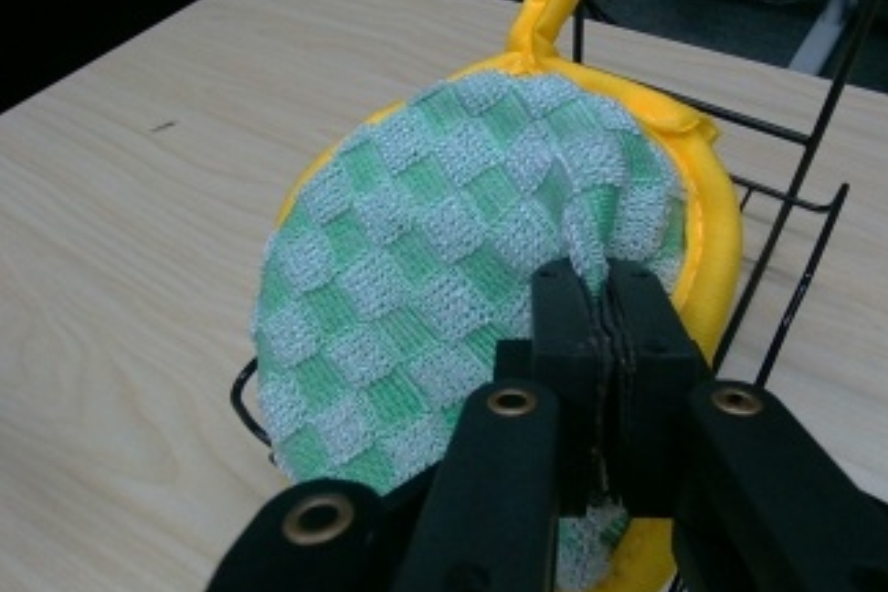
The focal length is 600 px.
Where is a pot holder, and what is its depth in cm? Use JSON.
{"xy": [538, 163], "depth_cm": 12.4}
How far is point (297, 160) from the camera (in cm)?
33.9
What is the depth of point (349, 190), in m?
0.145
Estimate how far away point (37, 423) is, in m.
0.245
